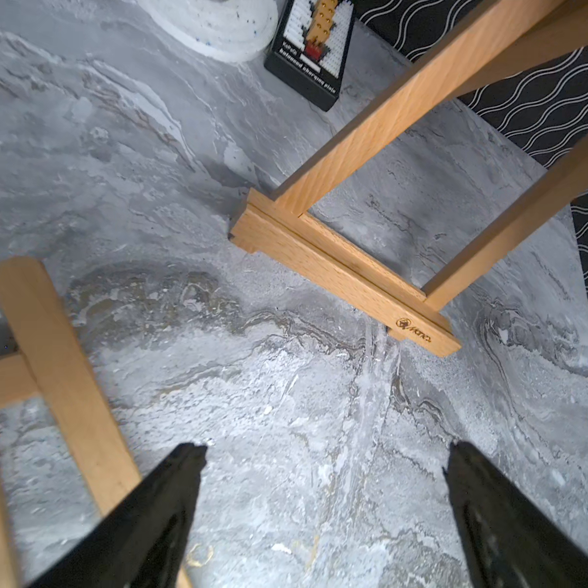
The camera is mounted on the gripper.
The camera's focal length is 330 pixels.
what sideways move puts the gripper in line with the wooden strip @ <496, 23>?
right by 73 mm

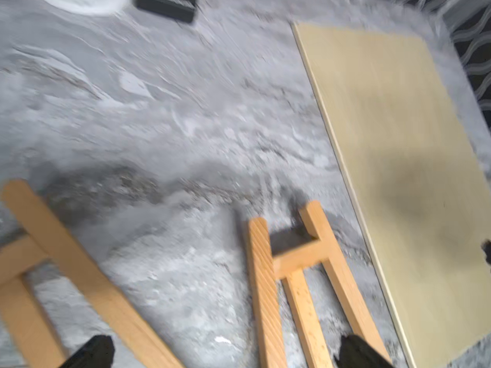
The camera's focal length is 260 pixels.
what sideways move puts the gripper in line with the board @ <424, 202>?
right by 284 mm

